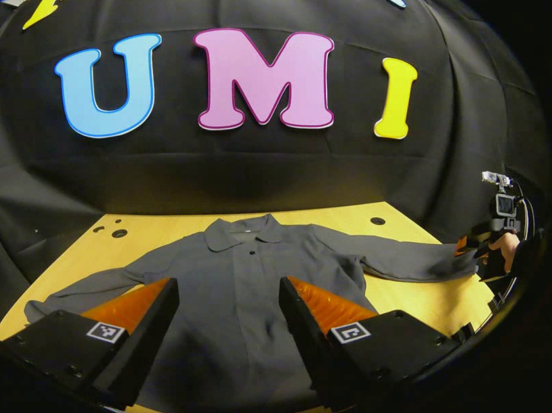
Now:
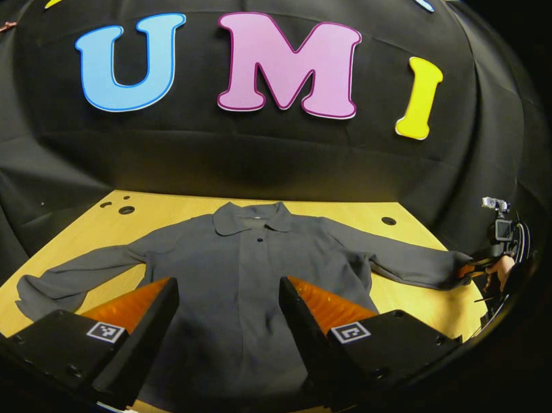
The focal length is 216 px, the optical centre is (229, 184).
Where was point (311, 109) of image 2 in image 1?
[290, 122]
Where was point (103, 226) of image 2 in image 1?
[98, 250]
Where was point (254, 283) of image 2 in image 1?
[251, 295]
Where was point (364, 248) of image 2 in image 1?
[354, 250]
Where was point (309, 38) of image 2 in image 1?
[282, 50]
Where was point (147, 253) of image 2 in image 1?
[145, 274]
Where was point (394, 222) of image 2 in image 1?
[383, 221]
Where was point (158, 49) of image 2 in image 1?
[136, 72]
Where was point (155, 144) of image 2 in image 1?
[141, 167]
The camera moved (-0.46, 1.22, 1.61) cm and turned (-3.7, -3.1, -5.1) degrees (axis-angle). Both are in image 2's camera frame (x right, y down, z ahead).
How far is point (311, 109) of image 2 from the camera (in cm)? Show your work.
In image 1: (290, 122)
Lens distortion: too large to triangulate
Depth by eye ≈ 48.9 cm
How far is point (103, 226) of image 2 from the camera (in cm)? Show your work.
In image 1: (98, 250)
Lens distortion: too large to triangulate
Depth by eye ≈ 53.4 cm
